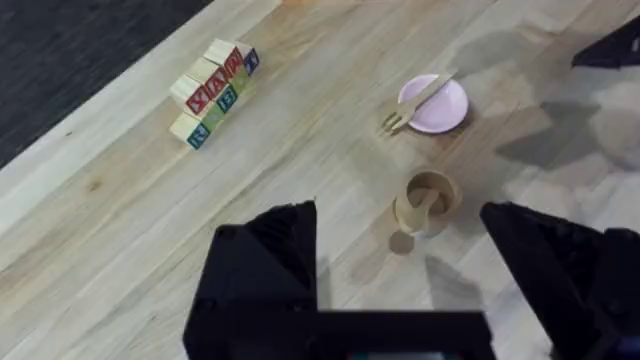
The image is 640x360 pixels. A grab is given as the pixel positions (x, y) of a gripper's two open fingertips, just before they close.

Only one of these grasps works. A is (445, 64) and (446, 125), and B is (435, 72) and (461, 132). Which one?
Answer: B

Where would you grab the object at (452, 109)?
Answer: [[393, 101], [469, 116]]

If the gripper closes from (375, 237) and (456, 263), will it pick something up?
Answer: No

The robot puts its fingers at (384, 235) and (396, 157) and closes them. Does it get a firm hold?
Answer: No

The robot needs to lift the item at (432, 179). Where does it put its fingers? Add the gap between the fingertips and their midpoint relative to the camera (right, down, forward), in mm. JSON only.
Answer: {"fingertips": [[389, 187], [463, 221]], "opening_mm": 78, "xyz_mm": [108, 20, 365]}

